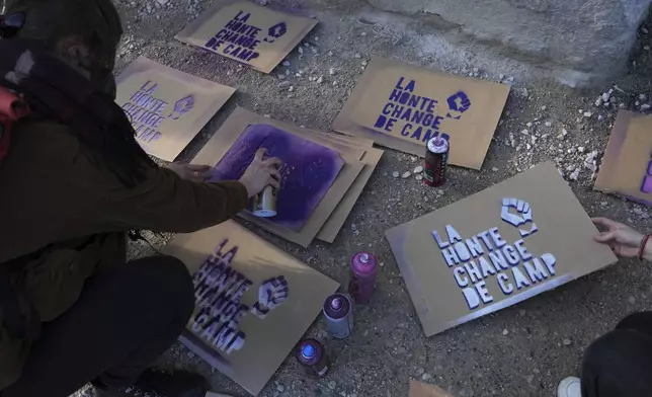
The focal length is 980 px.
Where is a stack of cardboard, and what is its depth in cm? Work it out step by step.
Pixel: (336, 192)
Edges: (215, 134), (356, 199)
Apparent size = √((356 - 215)² + (199 - 134)²) = 155 px
Physical size ≈ 52.7 cm
Distance = focal length × physical size / apparent size = 980 × 52.7 / 155 = 333.2 cm
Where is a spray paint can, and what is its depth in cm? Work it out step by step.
Pixel: (362, 276)
Edges: (360, 302), (365, 251)
Apparent size = √((365 - 360)² + (302 - 251)²) = 51 px
Physical size ≈ 15.4 cm
Distance = focal length × physical size / apparent size = 980 × 15.4 / 51 = 295.9 cm
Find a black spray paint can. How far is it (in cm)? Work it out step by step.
Pixel: (436, 161)
Edges: (432, 186), (439, 137)
Apparent size = √((439 - 432)² + (186 - 137)²) = 49 px
Physical size ≈ 16.2 cm
Distance = focal length × physical size / apparent size = 980 × 16.2 / 49 = 324.0 cm
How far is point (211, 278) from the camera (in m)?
3.16
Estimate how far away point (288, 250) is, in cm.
323.0
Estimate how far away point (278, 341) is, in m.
3.03
